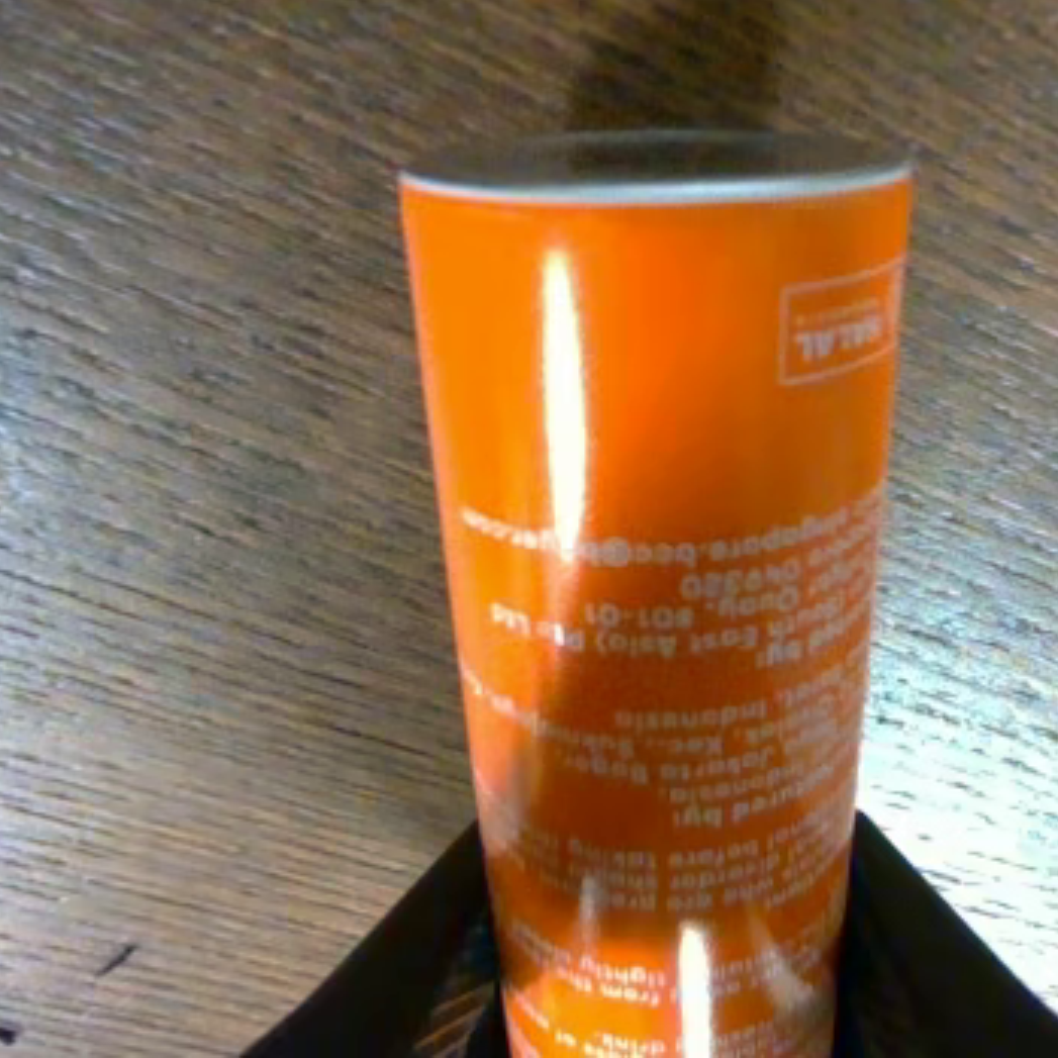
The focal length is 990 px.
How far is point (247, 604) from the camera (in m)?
0.088
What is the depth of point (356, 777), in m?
0.097
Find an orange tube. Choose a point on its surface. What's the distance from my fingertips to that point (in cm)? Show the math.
Where the fingertips would meet: pixel (668, 862), depth ≈ 9.5 cm
Orange tube: pixel (659, 268), depth ≈ 5.0 cm
Ahead = object depth - fingertip depth = 5.0 - 9.5 = -4.5 cm
Right of the fingertips ≈ 0.0 cm
Down from the fingertips ≈ -4.6 cm
Total distance = √(ahead² + right² + down²) = √((-4.5)² + 0.0² + (-4.6)²) = 6.4 cm
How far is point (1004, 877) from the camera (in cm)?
10.5
